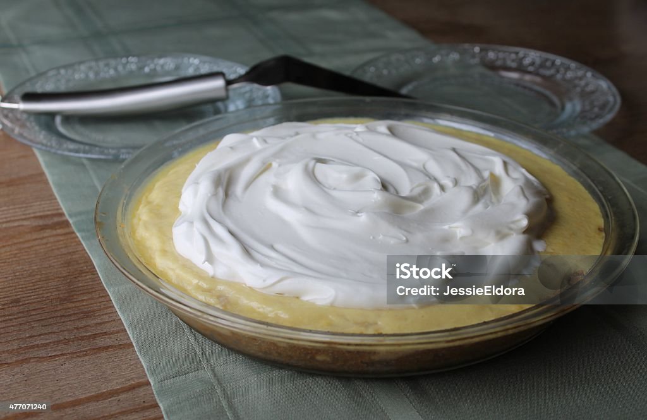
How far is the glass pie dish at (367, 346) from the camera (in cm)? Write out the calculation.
Endpoints: (94, 227), (640, 227)
Real span ≈ 28.4 cm
Apparent span = 640 - 94 = 546 px
Focal length ≈ 1220 px
Depth = focal length · real span / apparent span = 1220 · 28.4 / 546 = 63.5 cm
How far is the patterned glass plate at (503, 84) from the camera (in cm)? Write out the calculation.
Endpoints: (370, 59), (611, 120)
Real span ≈ 18.5 cm
Apparent span = √((611 - 370)² + (120 - 59)²) = 249 px
Depth = focal length · real span / apparent span = 1220 · 18.5 / 249 = 90.6 cm
